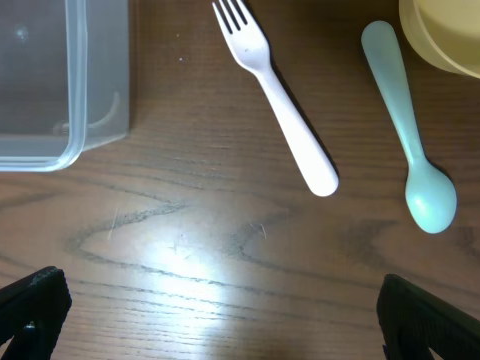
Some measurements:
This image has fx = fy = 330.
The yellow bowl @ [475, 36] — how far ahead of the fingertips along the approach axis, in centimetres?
16.7 centimetres
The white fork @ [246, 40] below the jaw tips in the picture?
No
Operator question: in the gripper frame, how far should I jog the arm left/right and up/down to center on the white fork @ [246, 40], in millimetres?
19 millimetres to the right, 65 millimetres up
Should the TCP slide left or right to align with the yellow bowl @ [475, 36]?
Right
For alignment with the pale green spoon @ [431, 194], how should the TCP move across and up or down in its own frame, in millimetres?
153 millimetres to the right, 36 millimetres down
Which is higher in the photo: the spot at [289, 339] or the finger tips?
The finger tips
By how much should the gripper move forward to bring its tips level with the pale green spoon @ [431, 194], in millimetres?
137 millimetres
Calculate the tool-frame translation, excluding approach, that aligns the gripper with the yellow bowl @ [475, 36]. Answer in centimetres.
17.3 centimetres to the right, 6.8 centimetres up
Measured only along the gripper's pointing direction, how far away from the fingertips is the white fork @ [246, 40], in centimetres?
18.0 centimetres
